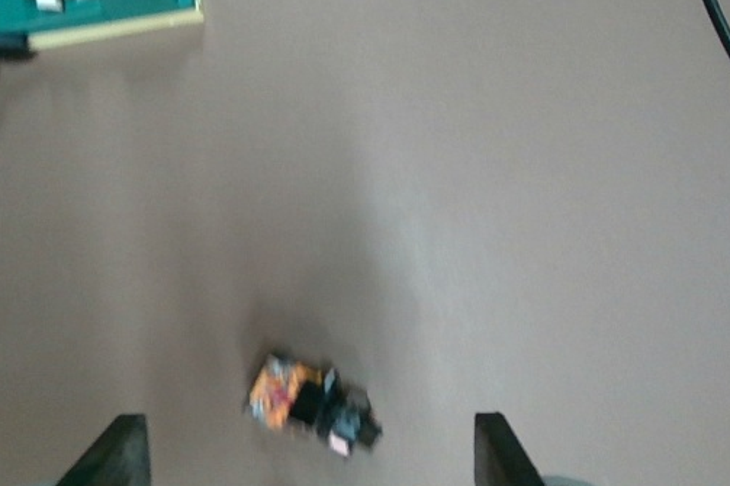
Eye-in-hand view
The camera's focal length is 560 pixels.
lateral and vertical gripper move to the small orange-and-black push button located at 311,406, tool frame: 0.3 inches to the left, 2.2 inches down
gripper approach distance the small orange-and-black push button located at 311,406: 5.6 inches
